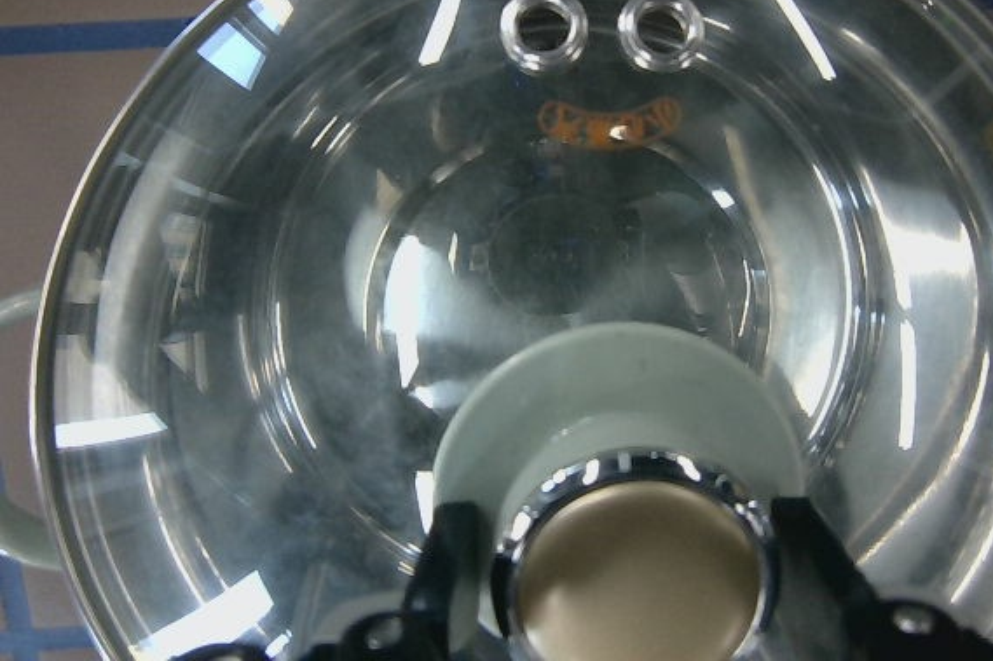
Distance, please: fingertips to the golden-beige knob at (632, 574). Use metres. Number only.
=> 0.040
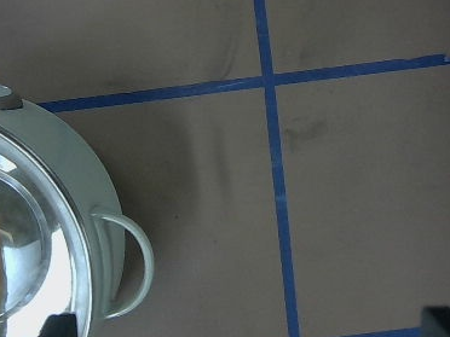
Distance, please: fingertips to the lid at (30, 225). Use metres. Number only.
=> 0.322
